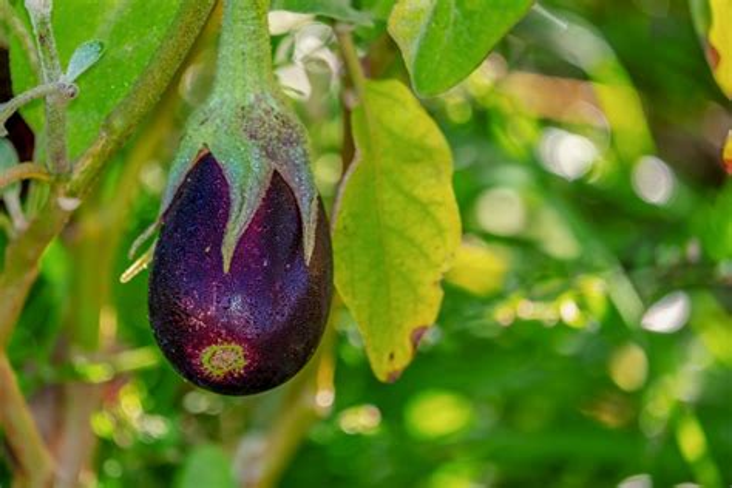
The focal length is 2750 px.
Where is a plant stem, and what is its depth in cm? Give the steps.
Pixel: (351, 57)
Edge pixels: (340, 23), (362, 98)
Apparent size = √((362 − 340)² + (98 − 23)²) = 78 px
Real size ≈ 2.9 cm
Depth = focal length × real size ÷ apparent size = 2750 × 2.9 ÷ 78 = 102.2 cm
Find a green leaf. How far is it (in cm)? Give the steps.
Pixel: (396, 226)
Edge pixels: (386, 380), (399, 84)
Apparent size = √((399 − 386)² + (380 − 84)²) = 296 px
Real size ≈ 11.0 cm
Depth = focal length × real size ÷ apparent size = 2750 × 11.0 ÷ 296 = 102.2 cm
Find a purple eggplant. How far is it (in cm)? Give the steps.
Pixel: (244, 295)
Edge pixels: (213, 156), (254, 391)
Apparent size = √((254 − 213)² + (391 − 156)²) = 239 px
Real size ≈ 7.6 cm
Depth = focal length × real size ÷ apparent size = 2750 × 7.6 ÷ 239 = 87.4 cm
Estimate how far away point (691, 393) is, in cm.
141.3
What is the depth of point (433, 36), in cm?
91.7
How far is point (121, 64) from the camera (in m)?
0.941
